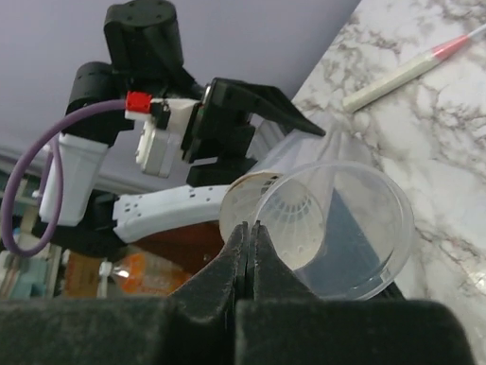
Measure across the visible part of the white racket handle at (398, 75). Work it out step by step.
True span ≈ 15.9 cm
Edge pixels: (343, 108), (435, 55)
Span in the image = √((435 - 343)² + (108 - 55)²) = 106 px
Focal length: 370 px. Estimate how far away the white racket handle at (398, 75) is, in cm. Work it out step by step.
Depth = focal length × true span / span in the image = 370 × 15.9 / 106 = 55.5 cm
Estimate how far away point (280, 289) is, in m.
0.080
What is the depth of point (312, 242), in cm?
19.3
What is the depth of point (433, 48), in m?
0.505
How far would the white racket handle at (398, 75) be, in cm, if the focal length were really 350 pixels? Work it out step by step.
Depth = focal length × true span / span in the image = 350 × 15.9 / 106 = 52.5 cm
